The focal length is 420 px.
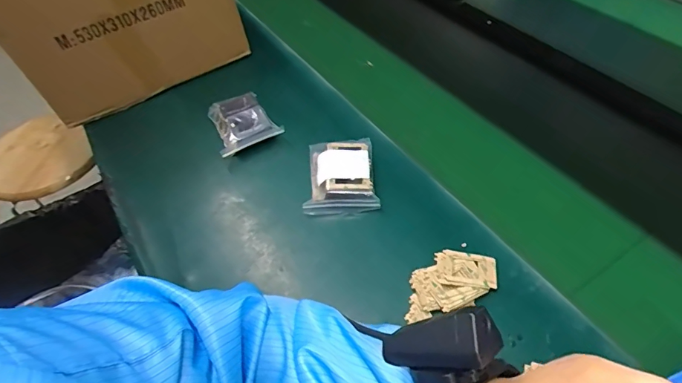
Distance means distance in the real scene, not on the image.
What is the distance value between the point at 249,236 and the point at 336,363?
24.9 centimetres

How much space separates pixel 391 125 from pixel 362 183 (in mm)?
374

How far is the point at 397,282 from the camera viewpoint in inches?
17.47

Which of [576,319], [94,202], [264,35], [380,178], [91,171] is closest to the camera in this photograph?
[576,319]

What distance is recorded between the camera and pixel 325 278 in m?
0.456

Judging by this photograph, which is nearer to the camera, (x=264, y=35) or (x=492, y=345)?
(x=492, y=345)

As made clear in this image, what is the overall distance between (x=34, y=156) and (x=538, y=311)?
123.5cm

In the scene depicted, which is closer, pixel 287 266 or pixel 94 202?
pixel 287 266

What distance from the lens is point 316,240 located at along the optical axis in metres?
0.492

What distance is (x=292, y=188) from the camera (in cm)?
52.9

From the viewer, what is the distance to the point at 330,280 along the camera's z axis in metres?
0.456

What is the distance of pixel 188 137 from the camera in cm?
61.8

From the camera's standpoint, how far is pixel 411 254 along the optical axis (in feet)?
1.512

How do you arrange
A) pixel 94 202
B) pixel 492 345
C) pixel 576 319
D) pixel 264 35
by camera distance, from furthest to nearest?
pixel 94 202 > pixel 264 35 > pixel 576 319 > pixel 492 345

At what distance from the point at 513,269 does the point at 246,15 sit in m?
0.534

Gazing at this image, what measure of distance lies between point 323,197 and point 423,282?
156 millimetres

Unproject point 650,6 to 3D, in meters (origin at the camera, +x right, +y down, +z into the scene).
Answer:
(0.566, -0.339, 0.775)

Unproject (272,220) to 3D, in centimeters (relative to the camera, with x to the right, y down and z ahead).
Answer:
(-8.3, 3.5, 51.1)

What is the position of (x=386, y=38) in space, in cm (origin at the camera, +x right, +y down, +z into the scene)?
(11.3, -38.0, 104.8)

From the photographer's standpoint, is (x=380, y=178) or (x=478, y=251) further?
(x=380, y=178)

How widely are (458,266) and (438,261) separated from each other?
20 millimetres

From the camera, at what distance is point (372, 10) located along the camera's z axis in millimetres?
1010

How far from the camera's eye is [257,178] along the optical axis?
0.553 metres
